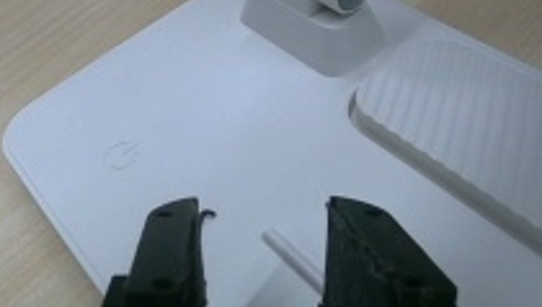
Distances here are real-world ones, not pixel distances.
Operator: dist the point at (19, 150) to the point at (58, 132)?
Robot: 1.3 centimetres
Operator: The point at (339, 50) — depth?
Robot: 16.1 centimetres
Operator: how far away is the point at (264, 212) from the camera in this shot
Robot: 13.7 centimetres
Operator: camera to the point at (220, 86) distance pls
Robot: 16.9 centimetres
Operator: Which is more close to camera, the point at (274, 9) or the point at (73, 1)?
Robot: The point at (274, 9)
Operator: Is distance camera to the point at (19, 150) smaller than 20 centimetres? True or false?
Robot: True
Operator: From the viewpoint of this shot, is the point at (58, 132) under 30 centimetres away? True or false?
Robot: True
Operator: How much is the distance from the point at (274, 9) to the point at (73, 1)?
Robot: 11.1 centimetres
